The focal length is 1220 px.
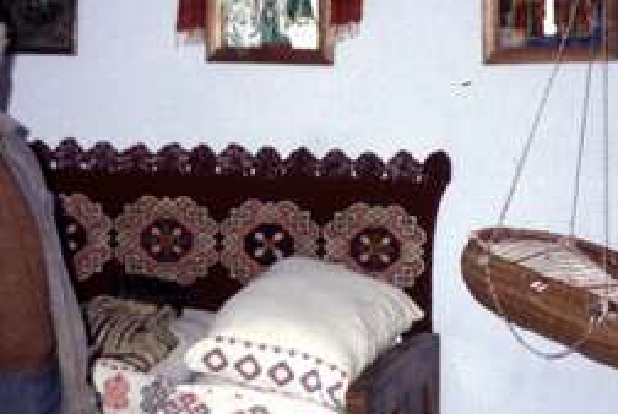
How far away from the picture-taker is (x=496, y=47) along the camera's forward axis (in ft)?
13.5

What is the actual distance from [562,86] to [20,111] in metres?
1.92

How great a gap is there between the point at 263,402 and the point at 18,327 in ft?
3.12

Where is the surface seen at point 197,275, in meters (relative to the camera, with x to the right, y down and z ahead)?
(-0.39, 0.24, 4.23)

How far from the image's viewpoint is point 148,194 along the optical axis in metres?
4.26

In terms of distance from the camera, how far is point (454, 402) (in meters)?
4.26

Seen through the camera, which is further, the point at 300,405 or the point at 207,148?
the point at 207,148

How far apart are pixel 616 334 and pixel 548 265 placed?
37cm

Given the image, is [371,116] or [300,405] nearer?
[300,405]

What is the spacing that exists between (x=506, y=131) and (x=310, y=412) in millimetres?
1407

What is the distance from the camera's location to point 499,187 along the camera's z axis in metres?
4.19

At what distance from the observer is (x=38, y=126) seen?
4.40m

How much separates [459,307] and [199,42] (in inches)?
51.0

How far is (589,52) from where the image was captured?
408 centimetres

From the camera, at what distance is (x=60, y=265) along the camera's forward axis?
8.52ft

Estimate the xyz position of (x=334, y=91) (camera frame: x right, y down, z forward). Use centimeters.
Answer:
(9, -40, 424)

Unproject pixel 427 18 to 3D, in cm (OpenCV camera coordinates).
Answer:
(40, -65, 418)

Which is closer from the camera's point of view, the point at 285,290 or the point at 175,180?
the point at 285,290

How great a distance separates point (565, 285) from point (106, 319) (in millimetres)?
1386

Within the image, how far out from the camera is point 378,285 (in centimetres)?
391

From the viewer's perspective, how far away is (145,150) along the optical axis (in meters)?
4.31
